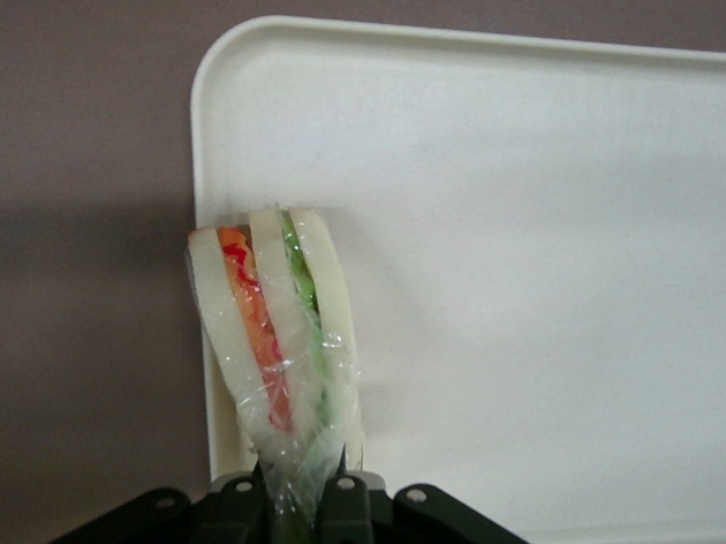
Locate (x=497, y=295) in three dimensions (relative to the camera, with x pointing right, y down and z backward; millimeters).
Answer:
(65, 12, -217)

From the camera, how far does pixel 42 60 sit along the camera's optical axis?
175mm

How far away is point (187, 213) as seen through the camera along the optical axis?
19.2 centimetres

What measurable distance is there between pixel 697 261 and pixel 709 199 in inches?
1.21

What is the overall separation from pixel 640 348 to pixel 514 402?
2.87 inches

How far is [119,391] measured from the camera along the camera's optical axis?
8.04 inches

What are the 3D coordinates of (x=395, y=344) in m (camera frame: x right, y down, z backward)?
(0.016, 0.035, -0.215)

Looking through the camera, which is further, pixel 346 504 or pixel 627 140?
pixel 627 140

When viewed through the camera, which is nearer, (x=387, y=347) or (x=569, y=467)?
(x=387, y=347)

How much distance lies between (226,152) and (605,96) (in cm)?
17.2

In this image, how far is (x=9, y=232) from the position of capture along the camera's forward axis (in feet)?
0.609

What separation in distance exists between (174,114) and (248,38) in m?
0.043

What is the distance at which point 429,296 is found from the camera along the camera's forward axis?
21.3 centimetres

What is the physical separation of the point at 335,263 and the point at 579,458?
0.190 metres

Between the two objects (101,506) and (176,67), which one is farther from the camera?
(101,506)

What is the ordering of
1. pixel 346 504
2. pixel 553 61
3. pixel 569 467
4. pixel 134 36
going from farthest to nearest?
pixel 569 467, pixel 553 61, pixel 134 36, pixel 346 504

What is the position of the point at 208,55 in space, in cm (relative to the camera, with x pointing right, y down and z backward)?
(-6.1, -8.6, -17.8)

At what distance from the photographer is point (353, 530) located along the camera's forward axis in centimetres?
9.1

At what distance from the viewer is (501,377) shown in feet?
0.740

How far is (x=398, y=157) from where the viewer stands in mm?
198

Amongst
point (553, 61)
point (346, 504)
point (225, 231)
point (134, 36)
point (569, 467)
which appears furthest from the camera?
point (569, 467)

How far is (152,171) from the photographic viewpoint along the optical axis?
7.37 inches

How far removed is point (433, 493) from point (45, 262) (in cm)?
18.2
